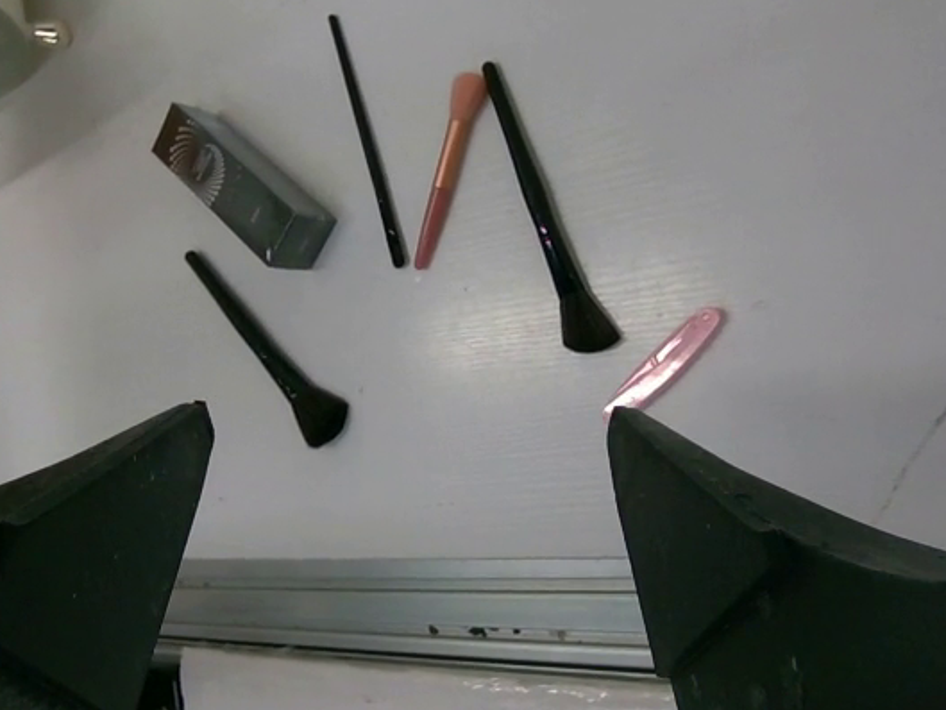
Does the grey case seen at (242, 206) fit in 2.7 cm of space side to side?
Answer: Nope.
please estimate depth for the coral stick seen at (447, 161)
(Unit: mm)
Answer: 409 mm.
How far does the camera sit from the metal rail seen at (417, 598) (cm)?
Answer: 44.6 cm.
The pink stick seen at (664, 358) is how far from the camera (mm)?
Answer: 352 mm.
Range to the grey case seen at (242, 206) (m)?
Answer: 0.452 m.
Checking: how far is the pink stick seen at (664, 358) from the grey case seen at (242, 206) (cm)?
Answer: 27.6 cm.
